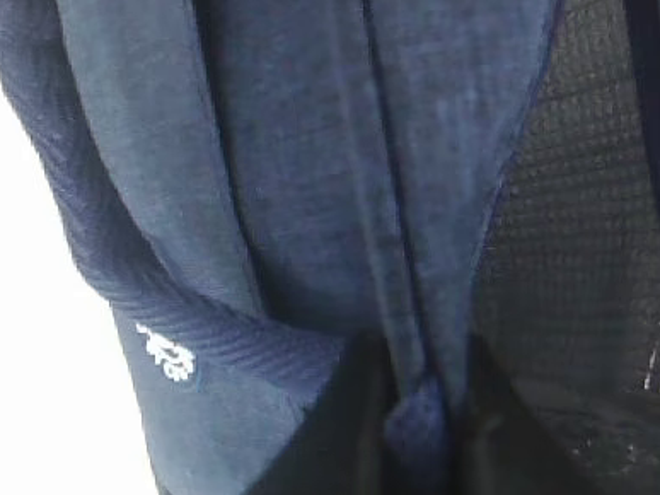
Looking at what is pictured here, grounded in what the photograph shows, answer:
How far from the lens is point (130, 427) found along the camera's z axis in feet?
1.052

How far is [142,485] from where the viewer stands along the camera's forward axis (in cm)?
32.3

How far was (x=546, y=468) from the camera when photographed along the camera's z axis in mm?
84

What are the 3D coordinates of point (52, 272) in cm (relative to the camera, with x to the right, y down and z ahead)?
(-9.9, 0.8, 31.3)

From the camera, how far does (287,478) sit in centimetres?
8.3

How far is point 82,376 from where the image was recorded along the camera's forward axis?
318 mm

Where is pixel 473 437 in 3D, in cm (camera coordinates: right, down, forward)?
(1.5, 2.0, 8.9)

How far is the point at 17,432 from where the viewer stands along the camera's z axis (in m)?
0.319

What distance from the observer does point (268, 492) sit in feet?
0.267

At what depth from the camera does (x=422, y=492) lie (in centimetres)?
9.2

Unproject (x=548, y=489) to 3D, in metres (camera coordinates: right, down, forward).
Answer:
(0.020, 0.022, 0.080)

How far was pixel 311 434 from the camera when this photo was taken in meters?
0.092
